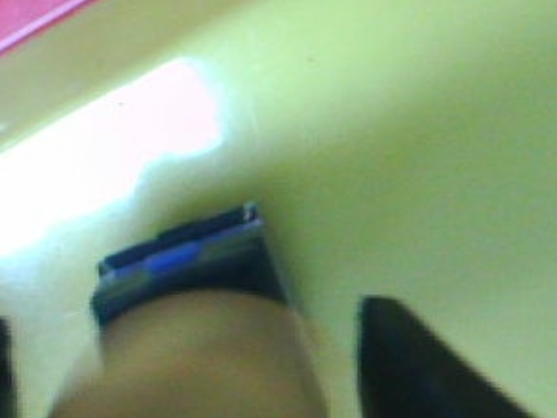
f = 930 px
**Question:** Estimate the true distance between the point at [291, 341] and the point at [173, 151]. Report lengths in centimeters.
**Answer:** ~5.0cm

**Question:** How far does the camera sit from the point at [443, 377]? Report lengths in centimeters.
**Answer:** ~9.6cm

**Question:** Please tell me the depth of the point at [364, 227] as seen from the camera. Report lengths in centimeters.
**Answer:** ~17.9cm

